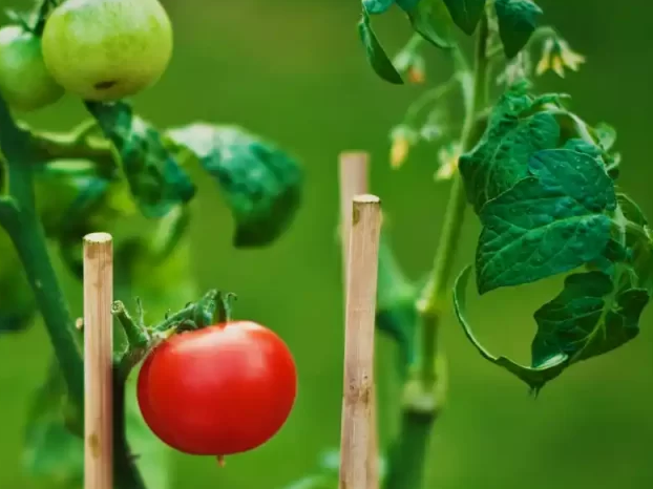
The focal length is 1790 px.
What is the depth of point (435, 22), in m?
0.606
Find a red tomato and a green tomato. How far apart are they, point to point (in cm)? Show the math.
Red tomato: pixel (217, 388), depth ≈ 59.6 cm
Green tomato: pixel (108, 42), depth ≈ 61.2 cm
Difference across the image ≈ 12.2 cm
Depth difference = 61.2 - 59.6 = 1.6 cm
Distance = √(difference across the image² + depth difference²) = √(12.2² + 1.6²) = 12.3 cm
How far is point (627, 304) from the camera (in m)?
0.567
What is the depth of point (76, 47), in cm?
61.4
